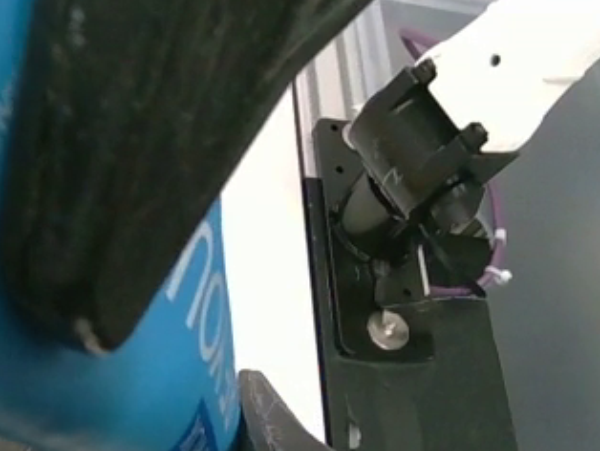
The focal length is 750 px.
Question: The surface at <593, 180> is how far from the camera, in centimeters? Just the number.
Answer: 68.6

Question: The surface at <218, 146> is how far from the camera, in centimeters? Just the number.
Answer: 5.4

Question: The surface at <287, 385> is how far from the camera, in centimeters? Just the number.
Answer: 48.4

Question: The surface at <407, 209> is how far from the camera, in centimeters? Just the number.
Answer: 46.1

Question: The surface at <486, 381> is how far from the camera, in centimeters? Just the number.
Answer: 53.7

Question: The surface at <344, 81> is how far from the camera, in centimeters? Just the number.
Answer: 65.0

